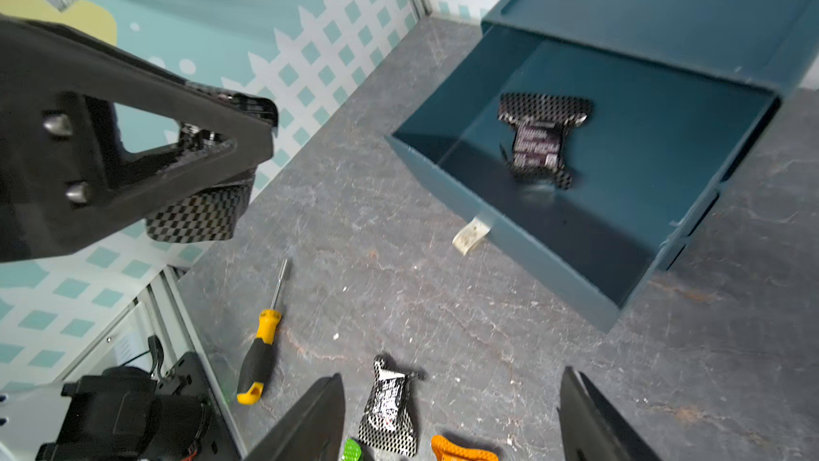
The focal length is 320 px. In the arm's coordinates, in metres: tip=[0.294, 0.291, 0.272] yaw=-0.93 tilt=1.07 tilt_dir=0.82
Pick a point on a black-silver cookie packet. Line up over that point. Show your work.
Black-silver cookie packet: at (384, 429)
Where the gripper would land: (532, 433)
Error right in the image ≈ -0.154 m
Error up in the image ≈ 0.003 m
Image right, in the arm's axes = (cos(yaw), sin(yaw)) = (cos(-0.93), sin(-0.93)) = (0.598, -0.802)
Image up, in the arm's axes = (-sin(yaw), cos(yaw)) = (0.802, 0.598)
Move = error right × image right + error up × image up = -0.154 × (0.598, -0.802) + 0.003 × (0.802, 0.598) = (-0.090, 0.125) m
New position = tip + move = (0.294, 0.291) + (-0.090, 0.125) = (0.204, 0.416) m
Distance to move = √((-0.090)² + 0.125²) = 0.154 m
Lined up before the move (within 0.02 m)? 0.154 ≥ 0.02, so no
